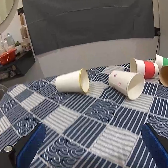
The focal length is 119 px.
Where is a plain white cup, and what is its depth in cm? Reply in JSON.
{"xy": [72, 81], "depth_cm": 33.5}
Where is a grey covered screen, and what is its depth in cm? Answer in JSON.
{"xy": [87, 13], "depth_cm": 82.8}
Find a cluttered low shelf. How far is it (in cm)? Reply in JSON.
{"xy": [25, 62], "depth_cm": 82.1}
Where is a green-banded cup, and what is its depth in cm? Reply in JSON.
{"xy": [165, 61], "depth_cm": 37.5}
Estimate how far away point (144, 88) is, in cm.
34.8
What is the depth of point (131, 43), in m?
1.01
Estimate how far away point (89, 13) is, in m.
0.83
